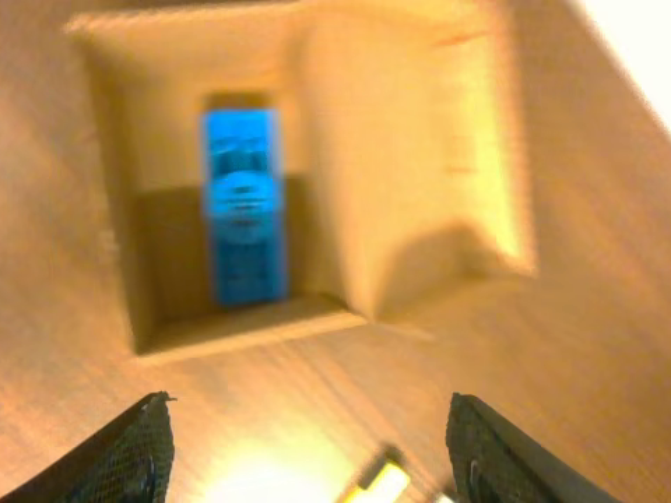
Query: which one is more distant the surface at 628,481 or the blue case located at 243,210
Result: surface at 628,481
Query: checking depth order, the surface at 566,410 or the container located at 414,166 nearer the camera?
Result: container located at 414,166
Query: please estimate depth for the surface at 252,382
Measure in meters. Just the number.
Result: 0.372
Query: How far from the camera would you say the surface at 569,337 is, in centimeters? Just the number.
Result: 43.7
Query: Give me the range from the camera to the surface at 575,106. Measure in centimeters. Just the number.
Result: 43.2
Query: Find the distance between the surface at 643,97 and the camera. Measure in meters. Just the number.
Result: 0.448
